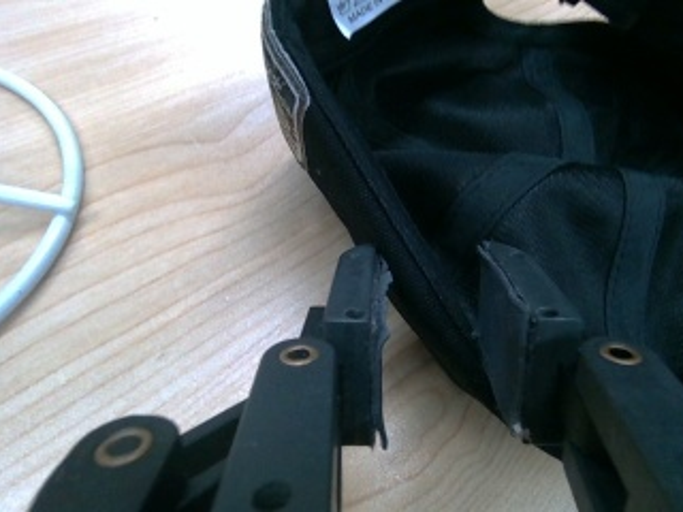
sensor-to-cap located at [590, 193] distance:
11.4 centimetres.
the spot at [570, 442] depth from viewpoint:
6.8 centimetres.
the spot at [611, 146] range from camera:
16.7 centimetres.
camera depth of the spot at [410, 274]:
9.3 centimetres.
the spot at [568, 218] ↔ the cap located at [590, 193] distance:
0.9 centimetres.
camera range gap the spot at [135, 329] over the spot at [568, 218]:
2.1 centimetres.
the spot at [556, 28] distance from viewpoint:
18.5 centimetres.
